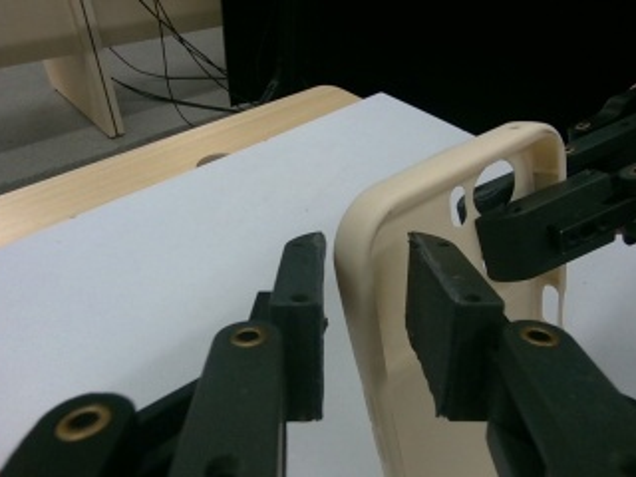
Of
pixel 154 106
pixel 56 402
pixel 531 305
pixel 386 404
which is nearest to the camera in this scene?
pixel 386 404

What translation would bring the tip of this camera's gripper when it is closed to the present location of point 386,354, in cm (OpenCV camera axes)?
(0.7, 2.7, 1.4)

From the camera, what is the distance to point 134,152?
472 mm

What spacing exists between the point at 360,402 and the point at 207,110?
1.809 metres

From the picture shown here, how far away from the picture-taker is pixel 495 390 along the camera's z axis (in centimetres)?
6.8

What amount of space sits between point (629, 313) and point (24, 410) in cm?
40.9

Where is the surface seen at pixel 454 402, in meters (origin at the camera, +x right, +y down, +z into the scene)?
(0.023, 0.028, 0.073)

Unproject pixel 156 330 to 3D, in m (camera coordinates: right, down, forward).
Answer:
(-0.106, 0.060, 0.285)

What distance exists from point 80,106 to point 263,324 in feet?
6.733

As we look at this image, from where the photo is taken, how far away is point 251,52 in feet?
4.850

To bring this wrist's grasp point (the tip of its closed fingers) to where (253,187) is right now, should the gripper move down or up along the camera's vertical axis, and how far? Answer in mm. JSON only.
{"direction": "up", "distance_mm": 55}

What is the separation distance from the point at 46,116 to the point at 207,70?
72.5cm

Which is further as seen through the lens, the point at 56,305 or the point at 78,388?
the point at 56,305

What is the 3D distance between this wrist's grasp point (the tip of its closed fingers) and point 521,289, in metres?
0.070

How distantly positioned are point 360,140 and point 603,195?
369 millimetres

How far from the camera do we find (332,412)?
253mm

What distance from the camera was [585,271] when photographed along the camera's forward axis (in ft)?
1.145

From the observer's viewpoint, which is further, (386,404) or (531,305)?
(531,305)

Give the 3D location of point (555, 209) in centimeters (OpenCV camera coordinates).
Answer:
(7.0, -0.9, 12.4)

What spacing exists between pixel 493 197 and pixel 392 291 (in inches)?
1.92

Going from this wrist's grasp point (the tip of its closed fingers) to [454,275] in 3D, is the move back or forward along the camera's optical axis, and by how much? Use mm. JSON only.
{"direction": "back", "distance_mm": 35}

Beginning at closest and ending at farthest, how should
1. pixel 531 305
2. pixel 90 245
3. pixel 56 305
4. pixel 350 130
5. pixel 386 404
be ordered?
pixel 386 404 < pixel 531 305 < pixel 56 305 < pixel 90 245 < pixel 350 130

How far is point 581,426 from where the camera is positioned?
0.049 metres

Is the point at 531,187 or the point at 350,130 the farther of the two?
the point at 350,130

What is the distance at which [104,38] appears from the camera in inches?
58.20

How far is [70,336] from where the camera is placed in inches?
10.87

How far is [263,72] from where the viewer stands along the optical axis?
5.021 ft
